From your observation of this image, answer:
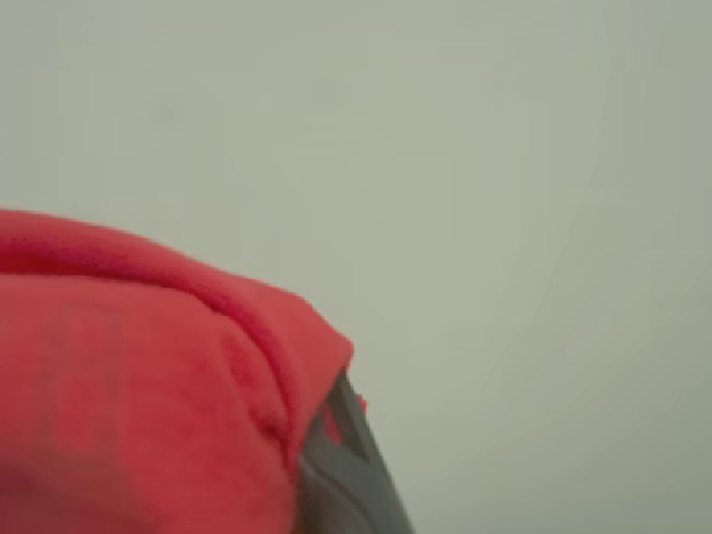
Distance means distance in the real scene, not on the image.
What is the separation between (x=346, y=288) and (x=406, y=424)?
0.138m

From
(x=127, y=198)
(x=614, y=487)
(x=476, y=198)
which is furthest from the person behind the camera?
(x=614, y=487)

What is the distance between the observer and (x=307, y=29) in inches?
15.74

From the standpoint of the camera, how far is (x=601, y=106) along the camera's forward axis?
0.468m

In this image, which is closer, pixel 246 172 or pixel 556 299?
pixel 246 172

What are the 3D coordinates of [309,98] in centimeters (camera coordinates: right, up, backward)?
(-2.8, 10.3, -41.5)

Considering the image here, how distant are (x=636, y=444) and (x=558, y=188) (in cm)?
28.3

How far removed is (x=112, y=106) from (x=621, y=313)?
41.2 cm

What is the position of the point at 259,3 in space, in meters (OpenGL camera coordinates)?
(-0.055, 0.149, -0.388)

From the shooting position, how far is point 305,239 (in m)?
0.450

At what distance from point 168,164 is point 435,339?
0.235 metres

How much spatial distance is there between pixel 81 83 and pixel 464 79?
233 mm

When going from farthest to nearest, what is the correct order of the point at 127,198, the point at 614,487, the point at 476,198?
1. the point at 614,487
2. the point at 476,198
3. the point at 127,198

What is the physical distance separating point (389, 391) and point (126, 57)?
301 millimetres

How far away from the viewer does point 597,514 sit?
2.096ft

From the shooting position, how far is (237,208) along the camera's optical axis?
1.405ft

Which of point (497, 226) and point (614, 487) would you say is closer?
point (497, 226)

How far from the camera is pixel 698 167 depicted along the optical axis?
50.6cm

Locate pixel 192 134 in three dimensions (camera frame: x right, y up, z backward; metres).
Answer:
(-0.099, 0.080, -0.403)

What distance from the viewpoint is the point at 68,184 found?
1.288ft

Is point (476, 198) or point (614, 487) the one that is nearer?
point (476, 198)

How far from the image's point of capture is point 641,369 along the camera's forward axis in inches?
22.67

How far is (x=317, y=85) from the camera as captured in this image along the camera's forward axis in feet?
1.356
